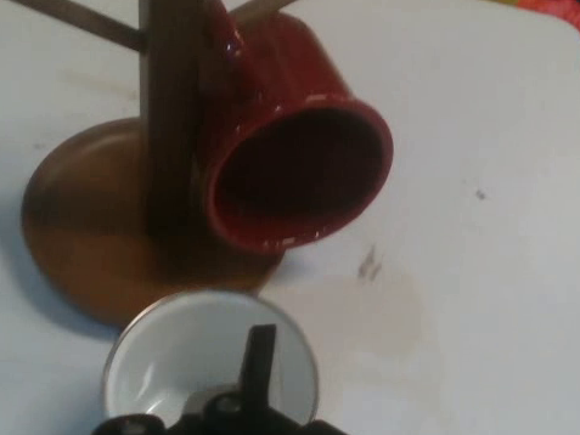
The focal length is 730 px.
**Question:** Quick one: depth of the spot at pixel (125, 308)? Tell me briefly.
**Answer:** The camera is 0.377 metres from the spot at pixel (125, 308).

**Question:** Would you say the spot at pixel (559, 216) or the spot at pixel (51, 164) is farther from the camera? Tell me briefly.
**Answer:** The spot at pixel (559, 216) is the farther one.

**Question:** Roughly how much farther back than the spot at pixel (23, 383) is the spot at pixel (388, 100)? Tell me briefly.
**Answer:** 0.178 metres behind.

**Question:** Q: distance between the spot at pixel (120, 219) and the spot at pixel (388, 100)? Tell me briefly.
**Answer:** Roughly 0.227 metres in a straight line.

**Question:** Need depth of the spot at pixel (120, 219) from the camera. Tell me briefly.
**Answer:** I'd say 0.409 metres.

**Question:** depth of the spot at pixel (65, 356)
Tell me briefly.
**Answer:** Its depth is about 0.371 metres.

